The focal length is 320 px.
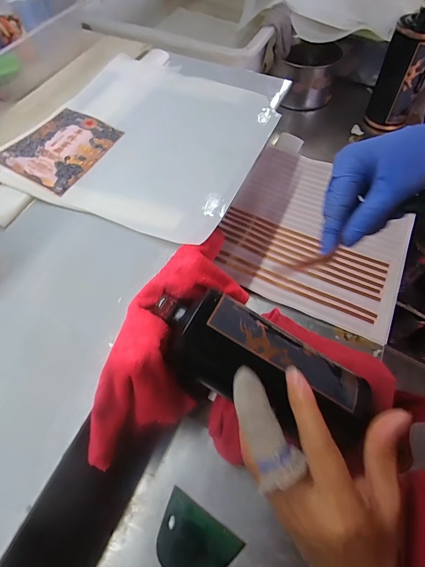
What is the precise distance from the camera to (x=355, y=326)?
414 mm

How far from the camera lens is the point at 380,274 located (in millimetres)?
448

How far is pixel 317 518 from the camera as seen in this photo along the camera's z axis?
7.36 inches

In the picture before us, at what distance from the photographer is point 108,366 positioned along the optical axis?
26.2 centimetres

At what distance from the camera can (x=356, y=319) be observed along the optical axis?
0.419 m

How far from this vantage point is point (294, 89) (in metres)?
0.617

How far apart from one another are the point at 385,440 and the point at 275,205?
392 millimetres

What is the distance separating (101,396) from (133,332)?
0.056m

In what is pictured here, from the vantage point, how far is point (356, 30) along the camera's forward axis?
0.556m

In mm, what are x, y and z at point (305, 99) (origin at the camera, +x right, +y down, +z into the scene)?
(189, -372, 633)

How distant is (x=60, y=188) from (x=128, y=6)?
64.9cm

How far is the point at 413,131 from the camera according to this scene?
0.784 feet

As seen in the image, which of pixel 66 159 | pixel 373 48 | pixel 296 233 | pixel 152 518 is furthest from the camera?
pixel 373 48

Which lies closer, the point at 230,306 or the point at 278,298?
the point at 230,306

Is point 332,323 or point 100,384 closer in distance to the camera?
point 100,384

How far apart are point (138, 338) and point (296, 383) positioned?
0.132 meters

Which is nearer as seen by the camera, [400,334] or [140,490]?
[140,490]

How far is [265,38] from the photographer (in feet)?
1.871

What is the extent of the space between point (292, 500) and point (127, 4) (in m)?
0.987

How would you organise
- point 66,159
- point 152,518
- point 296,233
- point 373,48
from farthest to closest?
point 373,48
point 296,233
point 66,159
point 152,518

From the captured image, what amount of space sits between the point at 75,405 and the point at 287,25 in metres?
0.719

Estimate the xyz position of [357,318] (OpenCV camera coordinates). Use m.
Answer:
(0.192, 0.046, 0.419)

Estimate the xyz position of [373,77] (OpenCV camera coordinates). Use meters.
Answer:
(0.341, -0.437, 0.654)
